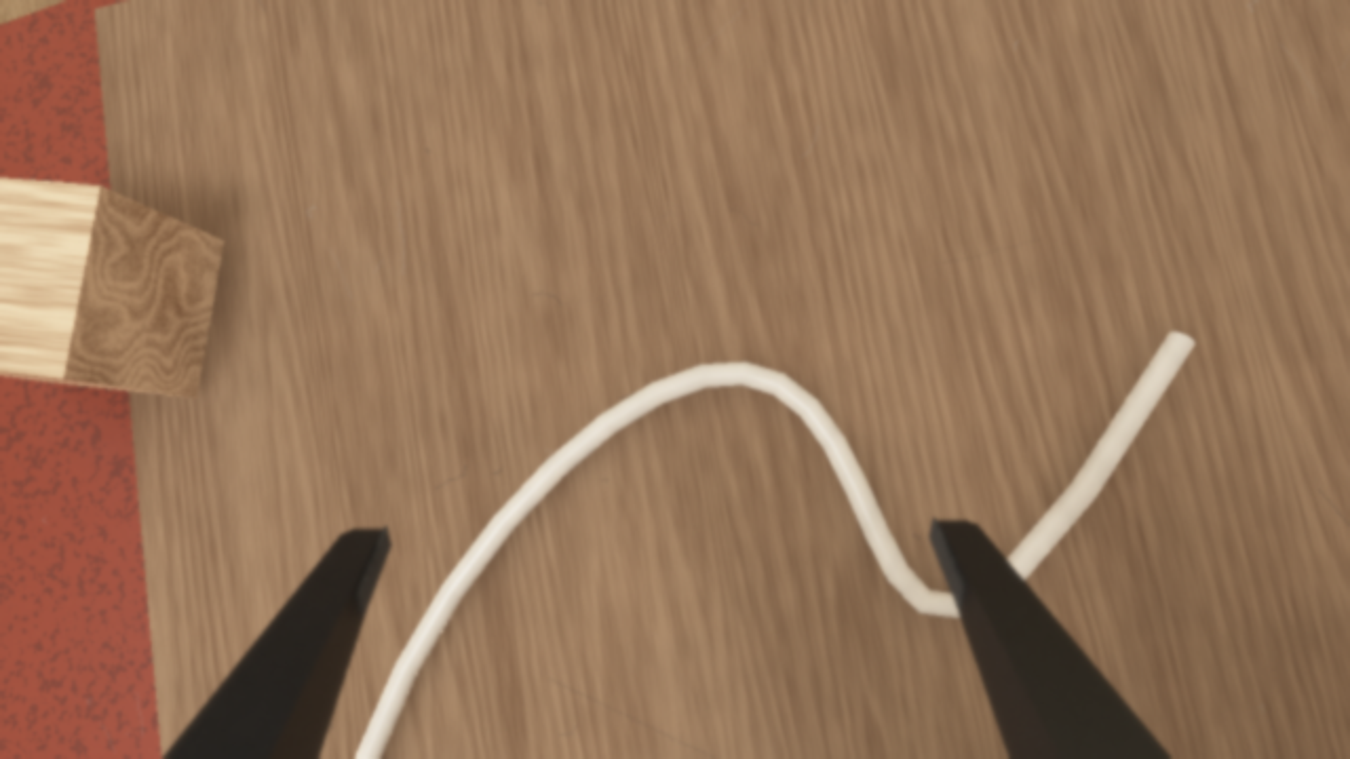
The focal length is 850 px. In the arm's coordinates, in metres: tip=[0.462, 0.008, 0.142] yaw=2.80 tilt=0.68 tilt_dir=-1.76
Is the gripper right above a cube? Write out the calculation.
Cube: at (102, 289)
Where the gripper would land if lowered straight down: (709, 509)
Error right in the picture: about -0.157 m
Error up in the picture: about 0.061 m
Picture right, in the arm's axes = (cos(yaw), sin(yaw)) = (cos(2.80), sin(2.80)) = (-0.942, 0.335)
Picture up, in the arm's axes = (-sin(yaw), cos(yaw)) = (-0.335, -0.942)
Move = error right * picture right + error up * picture up = -0.157 * (-0.942, 0.335) + 0.061 * (-0.335, -0.942) = (0.127, -0.110) m
Target = tip + move = (0.462, 0.008) + (0.127, -0.110) = (0.589, -0.102) m
Distance to move = sqrt(0.127^2 + (-0.110)^2) = 0.168 m
Lined up (within 0.02 m)? 0.168 >= 0.02, so no
